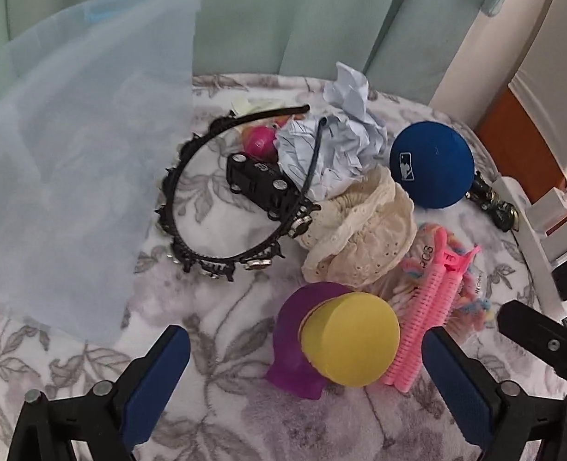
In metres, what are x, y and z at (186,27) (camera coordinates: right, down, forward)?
(-0.082, -0.168, 0.182)

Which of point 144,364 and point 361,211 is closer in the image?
point 144,364

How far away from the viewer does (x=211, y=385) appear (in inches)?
6.16

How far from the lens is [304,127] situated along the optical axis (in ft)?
0.617

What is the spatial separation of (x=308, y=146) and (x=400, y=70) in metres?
0.264

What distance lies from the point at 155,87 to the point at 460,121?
44.6 centimetres

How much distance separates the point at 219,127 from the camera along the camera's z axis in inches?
8.69

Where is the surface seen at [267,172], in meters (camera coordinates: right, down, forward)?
(-0.012, -0.045, 0.218)

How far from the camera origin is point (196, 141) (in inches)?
8.84

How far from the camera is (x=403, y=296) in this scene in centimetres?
18.2

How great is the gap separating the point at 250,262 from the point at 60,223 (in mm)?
112

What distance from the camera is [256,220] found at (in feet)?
0.752

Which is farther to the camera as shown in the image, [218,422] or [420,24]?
[420,24]

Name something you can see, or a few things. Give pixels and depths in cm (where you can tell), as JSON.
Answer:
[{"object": "yellow-and-purple toy", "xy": [337, 341], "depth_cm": 11.9}, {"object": "clear container", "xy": [59, 152]}, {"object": "toy car", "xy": [258, 185], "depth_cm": 22.2}]

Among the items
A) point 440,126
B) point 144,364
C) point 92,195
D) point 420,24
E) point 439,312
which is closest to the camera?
point 144,364

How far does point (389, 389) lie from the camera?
163 mm

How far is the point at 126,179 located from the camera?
167mm

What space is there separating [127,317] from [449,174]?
10.78 inches
